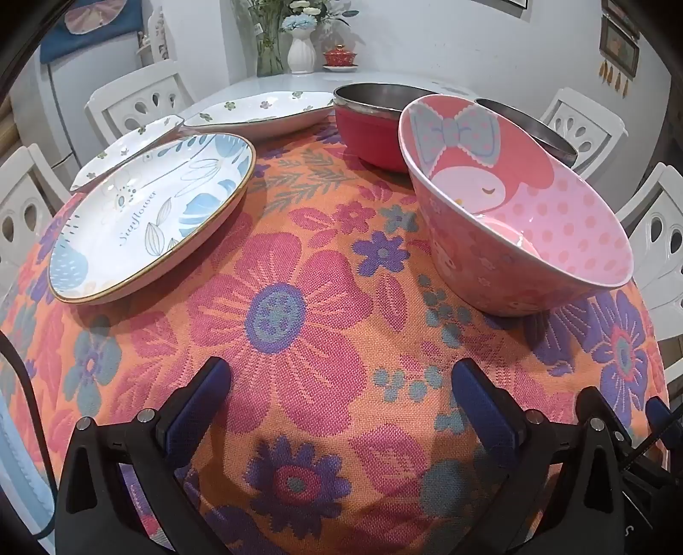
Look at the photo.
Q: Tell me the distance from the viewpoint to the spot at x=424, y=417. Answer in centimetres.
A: Around 9.4 cm.
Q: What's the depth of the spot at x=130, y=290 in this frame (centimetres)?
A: 10.3 cm or so.
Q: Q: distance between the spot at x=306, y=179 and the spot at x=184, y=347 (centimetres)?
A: Somewhere around 14.9 cm.
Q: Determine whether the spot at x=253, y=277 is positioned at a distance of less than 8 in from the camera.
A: yes
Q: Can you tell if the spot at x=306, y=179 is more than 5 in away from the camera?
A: yes
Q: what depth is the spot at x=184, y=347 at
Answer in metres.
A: Estimated at 0.112 m.
